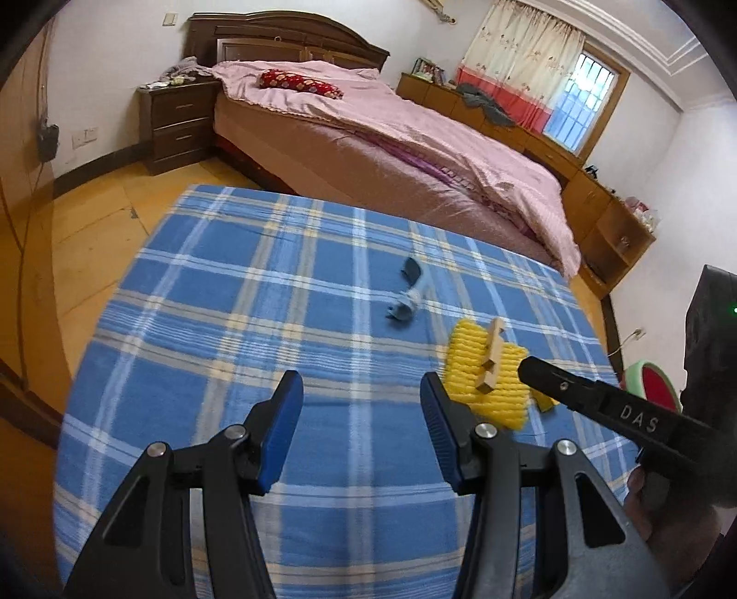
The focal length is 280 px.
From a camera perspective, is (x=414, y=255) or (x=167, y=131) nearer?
(x=414, y=255)

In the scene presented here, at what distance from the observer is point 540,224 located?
68.1cm

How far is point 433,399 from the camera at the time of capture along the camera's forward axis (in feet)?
0.319

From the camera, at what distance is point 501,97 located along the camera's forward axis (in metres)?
2.320

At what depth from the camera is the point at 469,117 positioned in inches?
96.91

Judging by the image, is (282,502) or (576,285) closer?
(282,502)

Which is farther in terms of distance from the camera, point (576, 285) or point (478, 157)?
point (576, 285)

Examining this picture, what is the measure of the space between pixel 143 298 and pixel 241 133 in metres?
1.370

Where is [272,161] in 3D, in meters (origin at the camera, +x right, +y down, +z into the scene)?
(-0.414, -0.646, 1.113)

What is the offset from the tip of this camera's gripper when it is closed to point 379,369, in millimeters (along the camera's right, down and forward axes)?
(10, 9, 56)

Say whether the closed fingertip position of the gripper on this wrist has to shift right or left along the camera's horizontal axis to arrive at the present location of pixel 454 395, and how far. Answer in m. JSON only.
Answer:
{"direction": "right", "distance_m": 0.060}

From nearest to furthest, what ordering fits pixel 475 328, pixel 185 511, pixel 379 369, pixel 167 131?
pixel 185 511 < pixel 379 369 < pixel 475 328 < pixel 167 131

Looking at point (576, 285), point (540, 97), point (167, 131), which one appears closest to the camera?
point (167, 131)

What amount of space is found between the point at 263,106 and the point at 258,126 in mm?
100

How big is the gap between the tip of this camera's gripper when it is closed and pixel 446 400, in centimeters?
4.7

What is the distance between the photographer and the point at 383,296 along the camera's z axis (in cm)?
23.3

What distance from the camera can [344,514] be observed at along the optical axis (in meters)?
0.119

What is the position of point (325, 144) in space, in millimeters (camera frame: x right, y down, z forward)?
(-146, -591, 926)

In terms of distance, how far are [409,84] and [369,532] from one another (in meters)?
3.774

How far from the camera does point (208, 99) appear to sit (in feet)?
3.488

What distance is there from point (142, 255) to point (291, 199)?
17.0cm

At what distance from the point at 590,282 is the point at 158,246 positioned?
279.2 cm

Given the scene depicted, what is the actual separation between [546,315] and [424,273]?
18.5 cm

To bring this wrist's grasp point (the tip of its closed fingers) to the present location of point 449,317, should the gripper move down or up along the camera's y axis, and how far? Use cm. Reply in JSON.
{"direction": "up", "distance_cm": 2.3}

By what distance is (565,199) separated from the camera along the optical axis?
224.4 centimetres

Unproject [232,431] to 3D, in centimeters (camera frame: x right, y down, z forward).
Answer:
(-4.0, 3.8, 7.3)

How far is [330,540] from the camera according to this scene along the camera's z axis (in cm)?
10.6
